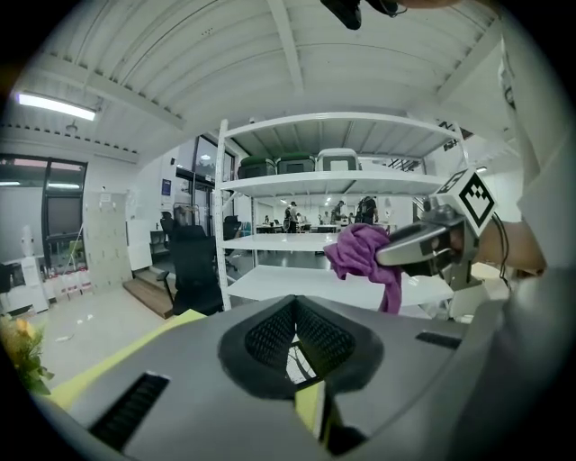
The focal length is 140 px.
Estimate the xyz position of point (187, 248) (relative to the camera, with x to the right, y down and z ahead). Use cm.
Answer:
(-116.7, 21.6, 131.6)

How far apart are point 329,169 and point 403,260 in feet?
2.913

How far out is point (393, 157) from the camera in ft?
3.837

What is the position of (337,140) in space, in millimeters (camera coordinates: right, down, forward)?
(411, -798, 1060)

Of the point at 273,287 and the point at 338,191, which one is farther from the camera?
the point at 338,191

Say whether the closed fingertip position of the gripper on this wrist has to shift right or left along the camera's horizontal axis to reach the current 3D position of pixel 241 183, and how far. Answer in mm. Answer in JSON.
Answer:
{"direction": "left", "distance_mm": 342}

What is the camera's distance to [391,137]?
0.870 metres

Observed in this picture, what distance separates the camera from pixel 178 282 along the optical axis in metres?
1.206

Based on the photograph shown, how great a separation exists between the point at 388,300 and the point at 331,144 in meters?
1.349

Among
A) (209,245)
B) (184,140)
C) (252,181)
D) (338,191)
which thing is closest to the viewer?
(252,181)

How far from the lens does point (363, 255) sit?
17.1cm

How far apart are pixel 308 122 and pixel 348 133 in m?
0.353

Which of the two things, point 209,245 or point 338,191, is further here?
point 209,245

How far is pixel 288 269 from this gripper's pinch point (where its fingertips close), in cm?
136.5

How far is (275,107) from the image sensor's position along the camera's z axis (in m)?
1.375

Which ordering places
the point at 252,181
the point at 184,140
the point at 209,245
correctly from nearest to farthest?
1. the point at 252,181
2. the point at 209,245
3. the point at 184,140

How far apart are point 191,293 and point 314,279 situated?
4.287 ft

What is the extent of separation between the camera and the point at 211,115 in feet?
4.825

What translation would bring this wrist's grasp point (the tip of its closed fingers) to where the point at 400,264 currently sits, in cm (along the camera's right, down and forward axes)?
(13.6, -0.8, 4.0)

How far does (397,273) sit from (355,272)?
0.061 metres

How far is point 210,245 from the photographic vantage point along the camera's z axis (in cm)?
149.1

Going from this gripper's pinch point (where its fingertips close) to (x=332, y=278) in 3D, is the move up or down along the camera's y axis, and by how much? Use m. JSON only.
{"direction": "down", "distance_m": 0.398}

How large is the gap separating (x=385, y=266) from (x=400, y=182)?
878 millimetres

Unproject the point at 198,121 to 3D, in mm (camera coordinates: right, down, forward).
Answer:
(-1421, -1673, 1515)

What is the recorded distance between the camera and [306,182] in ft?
2.761

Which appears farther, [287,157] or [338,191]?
[338,191]

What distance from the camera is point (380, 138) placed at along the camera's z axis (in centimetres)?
91.7
